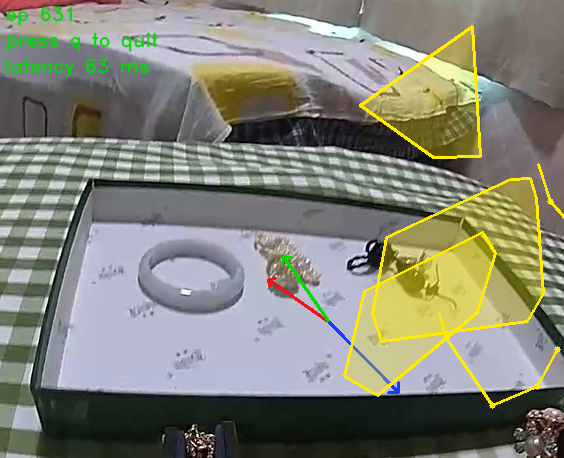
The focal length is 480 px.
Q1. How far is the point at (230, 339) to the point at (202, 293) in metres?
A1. 0.034 m

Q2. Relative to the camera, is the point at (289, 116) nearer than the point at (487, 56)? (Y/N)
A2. Y

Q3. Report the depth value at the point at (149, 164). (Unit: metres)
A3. 0.470 m

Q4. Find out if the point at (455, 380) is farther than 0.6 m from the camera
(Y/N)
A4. N

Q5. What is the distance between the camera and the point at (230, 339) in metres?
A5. 0.266 m

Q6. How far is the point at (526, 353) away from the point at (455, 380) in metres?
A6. 0.087 m

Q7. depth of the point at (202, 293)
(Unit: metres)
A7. 0.281 m

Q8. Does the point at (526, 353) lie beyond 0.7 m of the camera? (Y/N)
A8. N

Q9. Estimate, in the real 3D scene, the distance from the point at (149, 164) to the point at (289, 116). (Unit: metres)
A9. 0.364 m

